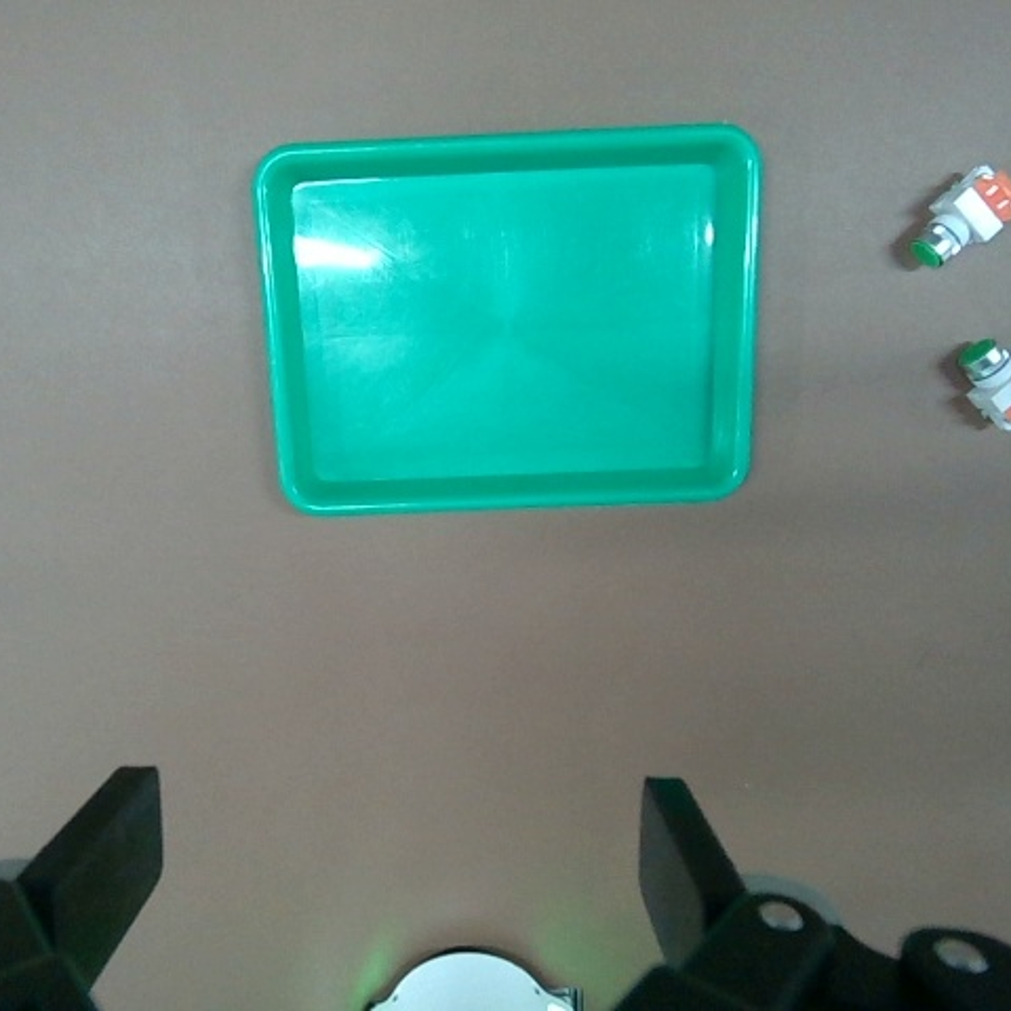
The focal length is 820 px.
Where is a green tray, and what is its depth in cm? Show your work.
Location: (514, 316)
Endpoints: (270, 333), (752, 310)
Span in pixels = √((752 - 270)² + (333 - 310)²) = 483 px
Actual span ≈ 33.1 cm
Distance from the camera = focal length × actual span / span in pixels = 820 × 33.1 / 483 = 56.2 cm
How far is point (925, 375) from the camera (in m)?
0.591
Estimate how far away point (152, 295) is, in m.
0.579
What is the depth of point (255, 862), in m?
0.691
